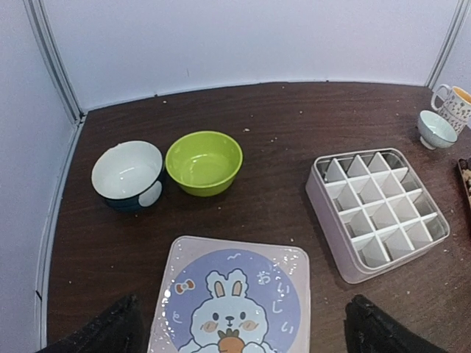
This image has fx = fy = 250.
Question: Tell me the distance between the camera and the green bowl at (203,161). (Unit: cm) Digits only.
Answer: 40.2

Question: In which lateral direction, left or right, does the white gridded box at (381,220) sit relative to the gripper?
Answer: right

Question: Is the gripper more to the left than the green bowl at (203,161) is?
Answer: no

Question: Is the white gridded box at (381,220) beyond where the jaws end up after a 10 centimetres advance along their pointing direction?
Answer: yes

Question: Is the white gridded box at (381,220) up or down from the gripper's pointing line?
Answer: down

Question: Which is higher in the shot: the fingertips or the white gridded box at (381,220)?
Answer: the white gridded box at (381,220)

